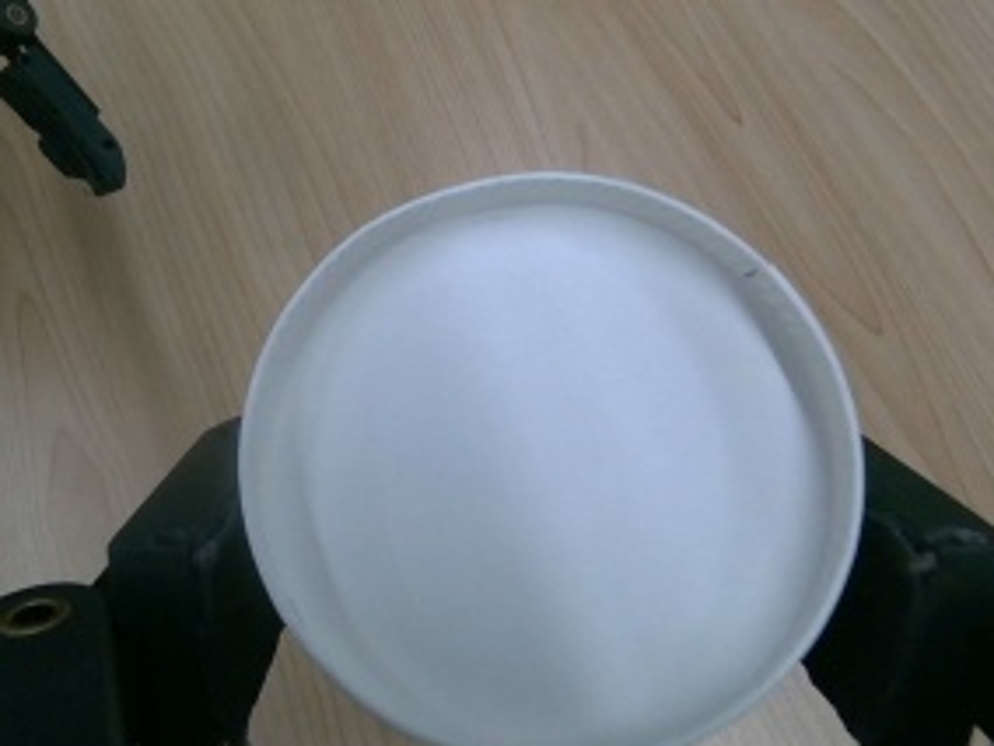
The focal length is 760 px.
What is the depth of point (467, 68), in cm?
30.9
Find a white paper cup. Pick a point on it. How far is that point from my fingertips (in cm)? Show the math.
Where the fingertips would meet: pixel (520, 464), depth: about 11.2 cm
White paper cup: pixel (551, 467), depth: about 7.7 cm
Forward = object depth - fingertip depth = 7.7 - 11.2 = -3.5 cm
Right of the fingertips: about 0.0 cm
Down from the fingertips: about -0.2 cm
Straight-line distance = sqrt(forward^2 + right^2 + down^2) = sqrt((-3.5)^2 + 0.0^2 + (-0.2)^2) = 3.5 cm
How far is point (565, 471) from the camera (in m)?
0.077
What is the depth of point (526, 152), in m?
0.297
